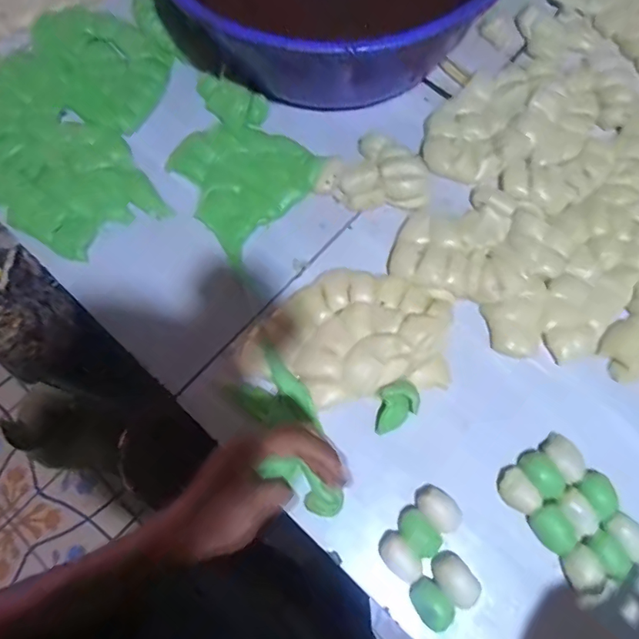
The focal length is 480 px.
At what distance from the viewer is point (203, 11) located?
51.1cm

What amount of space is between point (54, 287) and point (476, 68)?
2.065ft

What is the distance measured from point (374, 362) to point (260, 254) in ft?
0.603

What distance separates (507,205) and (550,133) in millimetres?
108

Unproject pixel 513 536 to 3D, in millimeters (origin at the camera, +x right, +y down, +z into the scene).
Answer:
(184, 207, 453)

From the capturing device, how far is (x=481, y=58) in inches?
24.02

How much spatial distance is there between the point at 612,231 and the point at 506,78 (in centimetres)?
23.0

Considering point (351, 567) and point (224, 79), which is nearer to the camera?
point (351, 567)

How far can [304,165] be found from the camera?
1.888 ft

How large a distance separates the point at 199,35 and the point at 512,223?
44.5cm

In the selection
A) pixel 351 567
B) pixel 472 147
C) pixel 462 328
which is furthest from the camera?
pixel 472 147

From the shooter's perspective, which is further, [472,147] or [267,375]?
[472,147]

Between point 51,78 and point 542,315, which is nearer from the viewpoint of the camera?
point 542,315

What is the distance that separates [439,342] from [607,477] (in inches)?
8.13

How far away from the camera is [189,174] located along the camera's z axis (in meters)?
0.572

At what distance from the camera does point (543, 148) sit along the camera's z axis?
1.846ft

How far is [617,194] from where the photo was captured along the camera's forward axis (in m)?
0.547

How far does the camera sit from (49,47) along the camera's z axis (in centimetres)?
61.3

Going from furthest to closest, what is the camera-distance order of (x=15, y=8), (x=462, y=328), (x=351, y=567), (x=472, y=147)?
(x=15, y=8), (x=472, y=147), (x=462, y=328), (x=351, y=567)

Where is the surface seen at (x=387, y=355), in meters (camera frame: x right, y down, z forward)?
(0.070, 0.037, 0.492)

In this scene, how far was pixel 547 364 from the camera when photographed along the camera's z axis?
1.639 feet

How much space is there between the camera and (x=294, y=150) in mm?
581

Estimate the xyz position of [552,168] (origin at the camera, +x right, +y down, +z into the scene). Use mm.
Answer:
(273, -176, 559)
